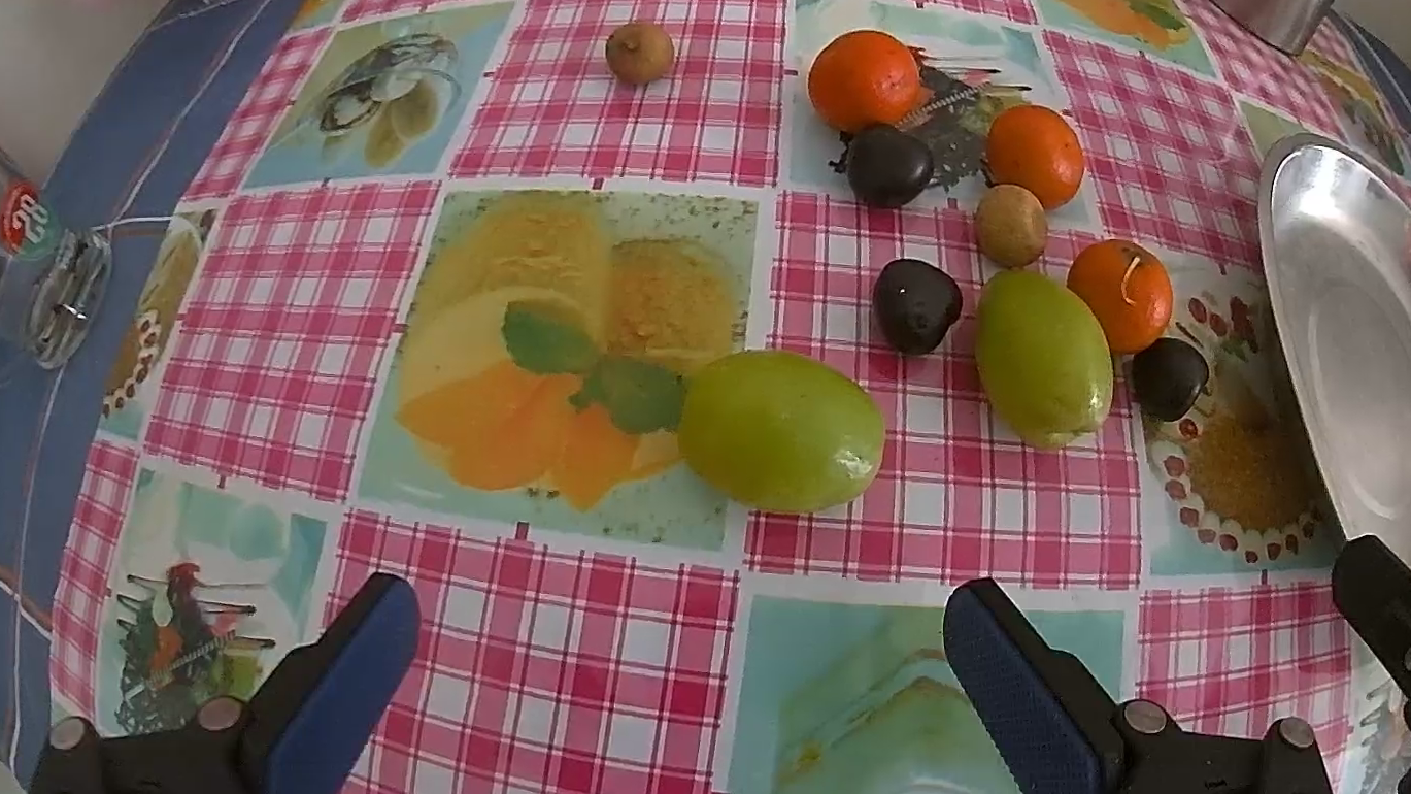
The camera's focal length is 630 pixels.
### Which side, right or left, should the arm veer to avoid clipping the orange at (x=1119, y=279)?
left

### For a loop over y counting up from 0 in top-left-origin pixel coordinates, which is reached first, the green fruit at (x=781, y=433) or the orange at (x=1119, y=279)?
the orange

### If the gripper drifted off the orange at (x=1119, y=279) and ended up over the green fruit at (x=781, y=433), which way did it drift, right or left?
left

